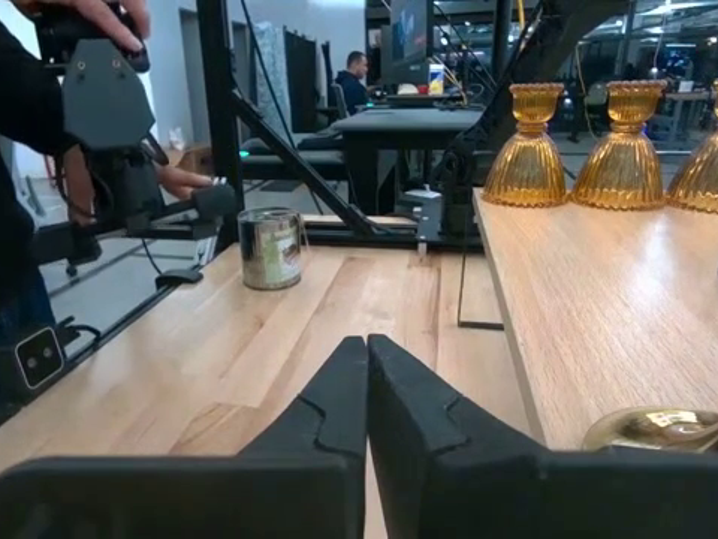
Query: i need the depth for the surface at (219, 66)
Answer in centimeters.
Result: 70.0 cm
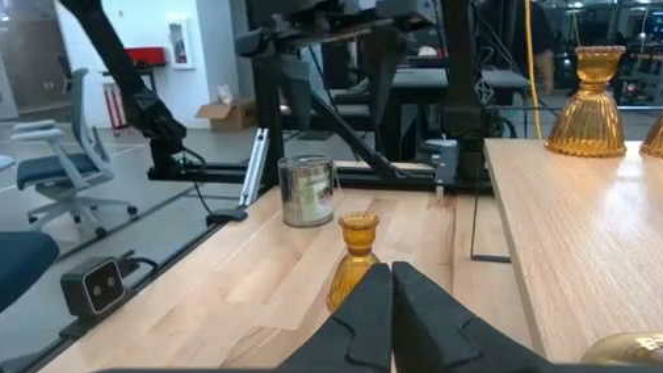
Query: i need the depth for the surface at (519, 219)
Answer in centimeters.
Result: 24.9 cm
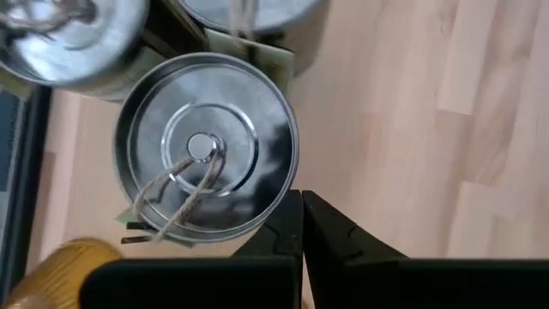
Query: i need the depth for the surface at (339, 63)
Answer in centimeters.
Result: 33.9 cm
